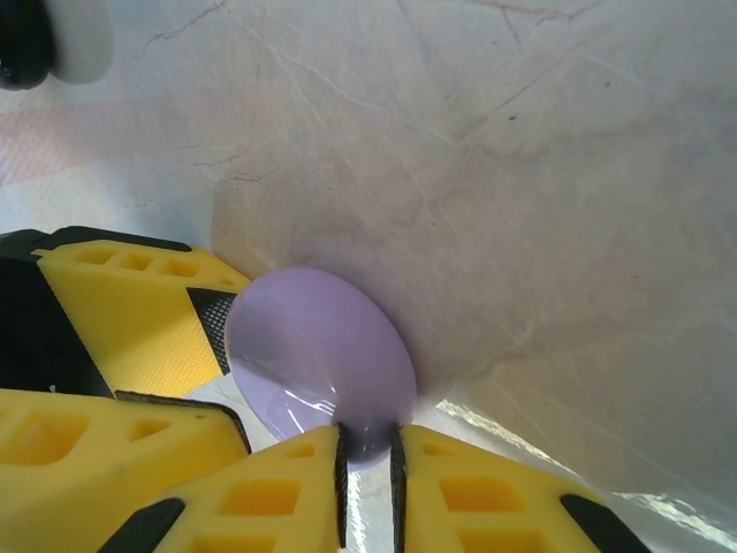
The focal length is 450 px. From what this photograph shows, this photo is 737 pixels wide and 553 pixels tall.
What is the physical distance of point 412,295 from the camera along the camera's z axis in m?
0.09

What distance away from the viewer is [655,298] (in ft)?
0.20

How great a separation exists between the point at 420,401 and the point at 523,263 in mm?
45

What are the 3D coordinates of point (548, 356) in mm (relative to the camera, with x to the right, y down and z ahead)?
(31, 13, 75)

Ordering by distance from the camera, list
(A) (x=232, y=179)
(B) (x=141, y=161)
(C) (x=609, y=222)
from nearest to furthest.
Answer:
1. (C) (x=609, y=222)
2. (A) (x=232, y=179)
3. (B) (x=141, y=161)

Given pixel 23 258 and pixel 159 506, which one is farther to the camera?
pixel 23 258

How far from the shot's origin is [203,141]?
0.389ft

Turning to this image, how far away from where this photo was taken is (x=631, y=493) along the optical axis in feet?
0.25

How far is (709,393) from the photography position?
0.06 metres

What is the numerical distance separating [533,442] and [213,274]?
9.0 centimetres

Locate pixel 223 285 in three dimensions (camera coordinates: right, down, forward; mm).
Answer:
(-37, 2, 121)

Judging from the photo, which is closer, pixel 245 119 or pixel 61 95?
pixel 245 119

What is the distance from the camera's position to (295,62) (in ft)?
0.28

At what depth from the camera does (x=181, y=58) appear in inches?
4.35

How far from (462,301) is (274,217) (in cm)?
5.2

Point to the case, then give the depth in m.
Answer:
(320, 361), 0.089 m

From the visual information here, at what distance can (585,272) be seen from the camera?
0.07m
